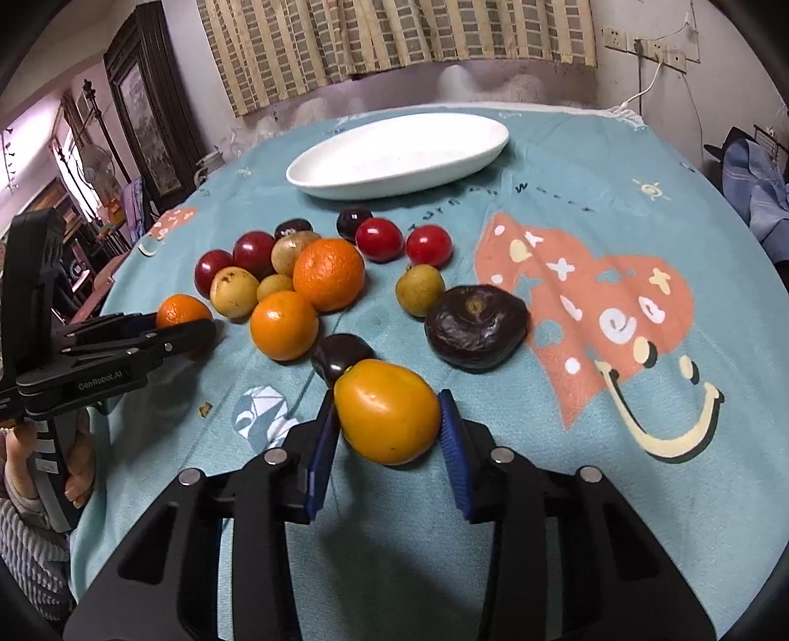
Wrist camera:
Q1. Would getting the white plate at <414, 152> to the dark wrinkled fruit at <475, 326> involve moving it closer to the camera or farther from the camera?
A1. Closer.

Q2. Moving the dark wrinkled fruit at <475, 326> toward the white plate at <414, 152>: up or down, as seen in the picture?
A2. Up.

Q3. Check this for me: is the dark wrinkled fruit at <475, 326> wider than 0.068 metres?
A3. No.

